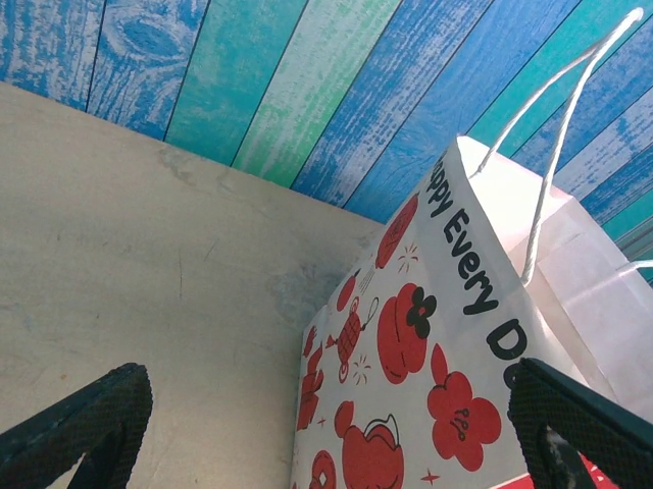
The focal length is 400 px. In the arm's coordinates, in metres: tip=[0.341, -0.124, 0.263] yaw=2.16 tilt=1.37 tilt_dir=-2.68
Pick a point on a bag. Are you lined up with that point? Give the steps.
Bag: at (415, 345)
Going straight down, the gripper lands: below the picture
Gap right in the picture ~ 0.088 m
Gap up in the picture ~ 0.078 m
Picture right, in the arm's axes = (cos(yaw), sin(yaw)) = (cos(2.16), sin(2.16)) = (-0.556, 0.831)
Picture up, in the arm's axes = (-sin(yaw), cos(yaw)) = (-0.831, -0.556)
Move = gap right * picture right + gap up * picture up = 0.088 * (-0.556, 0.831) + 0.078 * (-0.831, -0.556) = (-0.114, 0.030) m
Target = tip + move = (0.341, -0.124) + (-0.114, 0.030) = (0.227, -0.094) m
Distance to move = sqrt((-0.114)**2 + 0.030**2) = 0.118 m
Lined up (within 0.02 m)? 0.118 >= 0.02, so no
